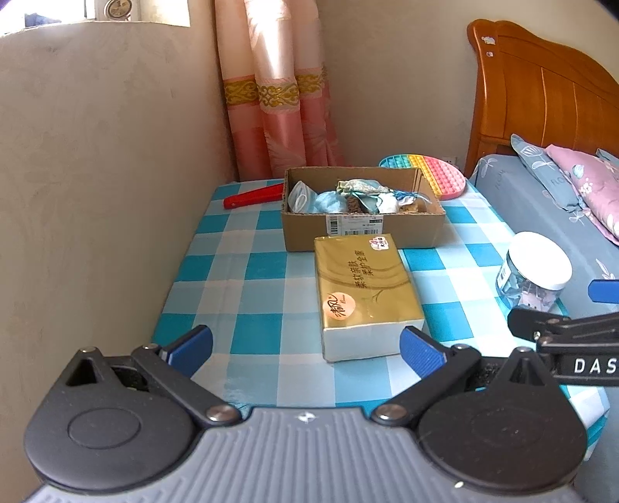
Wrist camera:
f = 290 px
Looking through the camera, the spot at pixel [269, 308] is about thirty-four centimetres away.
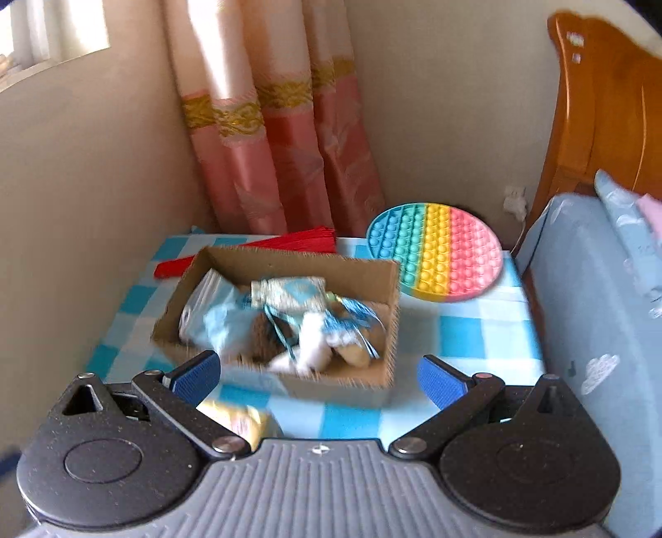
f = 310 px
Looking through the camera, the spot at pixel [355, 138] is about eighty-six centimetres away.
